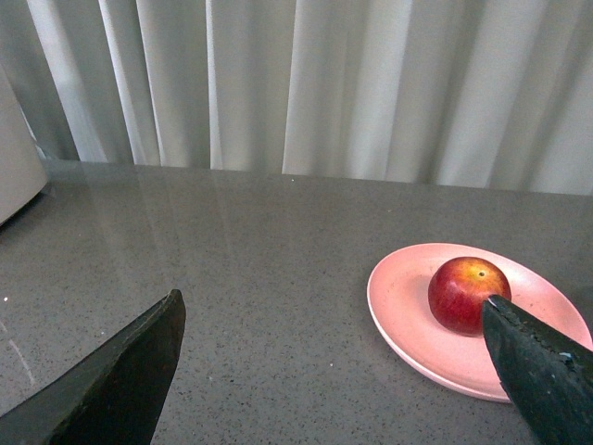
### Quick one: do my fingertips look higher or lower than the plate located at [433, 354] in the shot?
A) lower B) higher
B) higher

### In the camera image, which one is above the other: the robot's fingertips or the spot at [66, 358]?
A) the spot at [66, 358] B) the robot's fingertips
B) the robot's fingertips

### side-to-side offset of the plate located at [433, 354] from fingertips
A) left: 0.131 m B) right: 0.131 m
B) right: 0.131 m

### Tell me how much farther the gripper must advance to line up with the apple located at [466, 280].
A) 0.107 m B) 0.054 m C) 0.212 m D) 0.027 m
C) 0.212 m

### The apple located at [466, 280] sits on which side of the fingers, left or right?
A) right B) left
A) right

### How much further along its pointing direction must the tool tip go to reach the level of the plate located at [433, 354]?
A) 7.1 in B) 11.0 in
A) 7.1 in

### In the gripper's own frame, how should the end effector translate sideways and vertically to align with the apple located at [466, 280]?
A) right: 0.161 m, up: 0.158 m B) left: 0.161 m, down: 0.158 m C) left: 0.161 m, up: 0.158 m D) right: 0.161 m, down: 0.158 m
D) right: 0.161 m, down: 0.158 m

